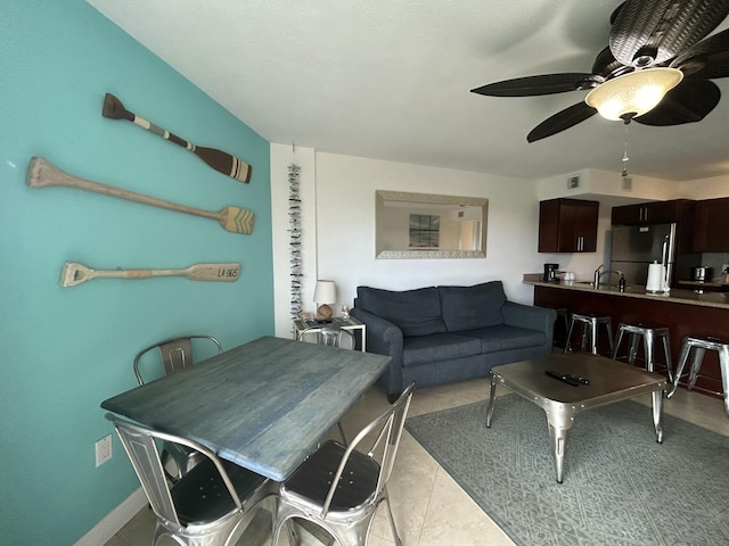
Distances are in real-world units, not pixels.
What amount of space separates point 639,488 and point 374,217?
9.43 feet

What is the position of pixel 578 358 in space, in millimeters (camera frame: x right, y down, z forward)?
(1714, 690, 2303)

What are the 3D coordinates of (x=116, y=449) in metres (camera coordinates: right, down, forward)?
(-1.18, 0.84, 1.36)

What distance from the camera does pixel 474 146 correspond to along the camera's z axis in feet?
9.32

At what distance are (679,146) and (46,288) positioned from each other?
4.81 m

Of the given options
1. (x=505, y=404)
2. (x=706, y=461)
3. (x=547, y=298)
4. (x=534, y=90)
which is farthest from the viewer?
(x=547, y=298)

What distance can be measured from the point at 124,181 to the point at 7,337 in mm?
774

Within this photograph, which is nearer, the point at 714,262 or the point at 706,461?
the point at 706,461

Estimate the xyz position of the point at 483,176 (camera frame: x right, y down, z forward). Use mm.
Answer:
(1598, -1292, 3854)

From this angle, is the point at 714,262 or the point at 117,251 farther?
the point at 714,262

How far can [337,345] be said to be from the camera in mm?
2432

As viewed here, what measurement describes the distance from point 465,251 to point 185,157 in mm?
3158

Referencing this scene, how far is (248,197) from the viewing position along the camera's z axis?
242cm

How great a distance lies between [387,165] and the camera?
11.0 ft

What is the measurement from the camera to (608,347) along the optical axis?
11.5 ft

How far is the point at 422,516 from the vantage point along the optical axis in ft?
4.69

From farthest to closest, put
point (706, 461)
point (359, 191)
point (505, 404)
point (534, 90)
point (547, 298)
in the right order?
point (547, 298)
point (359, 191)
point (505, 404)
point (706, 461)
point (534, 90)

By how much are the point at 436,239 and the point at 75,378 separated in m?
3.32

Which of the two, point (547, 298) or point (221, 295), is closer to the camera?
point (221, 295)

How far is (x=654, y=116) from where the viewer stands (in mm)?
1530

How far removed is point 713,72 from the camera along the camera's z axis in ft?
3.90

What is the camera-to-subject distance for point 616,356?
3344 mm

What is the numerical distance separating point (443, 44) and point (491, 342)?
8.07ft
